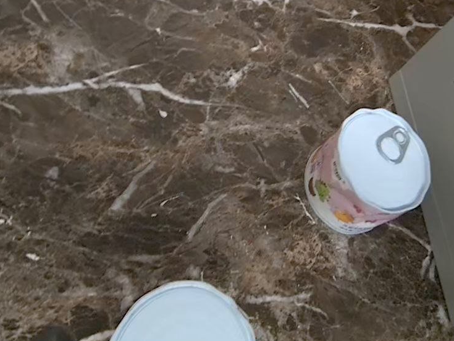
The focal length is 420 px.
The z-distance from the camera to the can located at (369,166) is 28.8 centimeters.
